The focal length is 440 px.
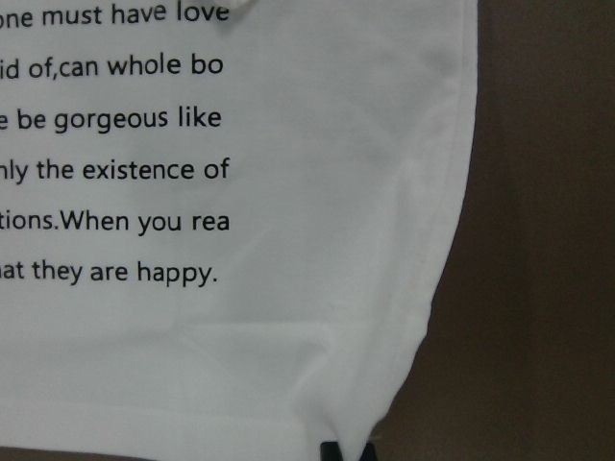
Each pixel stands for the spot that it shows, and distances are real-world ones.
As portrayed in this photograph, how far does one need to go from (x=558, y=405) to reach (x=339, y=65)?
0.560 ft

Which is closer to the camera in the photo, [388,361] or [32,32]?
[388,361]

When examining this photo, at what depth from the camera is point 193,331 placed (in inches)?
7.66

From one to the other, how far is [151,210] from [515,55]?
6.58 inches

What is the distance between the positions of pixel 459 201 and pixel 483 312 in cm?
4.9

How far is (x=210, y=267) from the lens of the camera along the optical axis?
193 mm

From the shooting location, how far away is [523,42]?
0.600 ft

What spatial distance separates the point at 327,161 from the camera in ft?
0.616

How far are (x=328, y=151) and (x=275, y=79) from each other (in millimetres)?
38

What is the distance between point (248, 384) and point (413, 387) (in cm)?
7.1

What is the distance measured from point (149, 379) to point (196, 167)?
0.315 feet

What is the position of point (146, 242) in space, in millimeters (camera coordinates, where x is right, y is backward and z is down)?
(-71, -195, 6)

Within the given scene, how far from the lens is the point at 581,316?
18.5 centimetres

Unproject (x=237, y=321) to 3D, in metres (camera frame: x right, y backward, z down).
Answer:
(-0.031, -0.193, 0.040)

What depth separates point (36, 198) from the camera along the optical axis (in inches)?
7.78

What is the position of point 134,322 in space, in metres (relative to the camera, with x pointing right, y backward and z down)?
(-0.077, -0.196, 0.041)

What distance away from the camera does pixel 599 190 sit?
0.183 metres

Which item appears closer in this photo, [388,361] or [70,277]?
[388,361]

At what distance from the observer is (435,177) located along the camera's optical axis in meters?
0.182

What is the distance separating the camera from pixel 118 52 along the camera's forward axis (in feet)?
0.630
